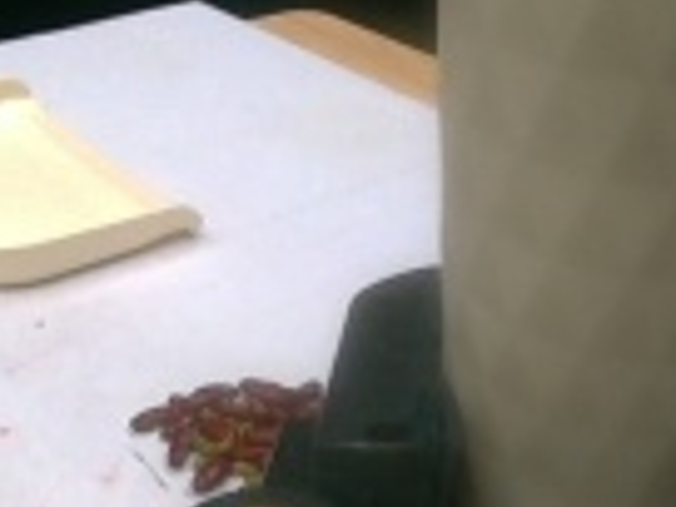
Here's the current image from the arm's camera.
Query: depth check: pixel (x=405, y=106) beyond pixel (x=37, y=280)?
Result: Yes
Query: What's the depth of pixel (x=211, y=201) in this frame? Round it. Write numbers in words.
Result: Fifty-one centimetres
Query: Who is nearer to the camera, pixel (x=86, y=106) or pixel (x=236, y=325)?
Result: Pixel (x=236, y=325)
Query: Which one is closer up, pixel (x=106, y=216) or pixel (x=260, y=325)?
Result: Pixel (x=260, y=325)
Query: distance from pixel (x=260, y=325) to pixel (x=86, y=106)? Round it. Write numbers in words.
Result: Twenty-three centimetres
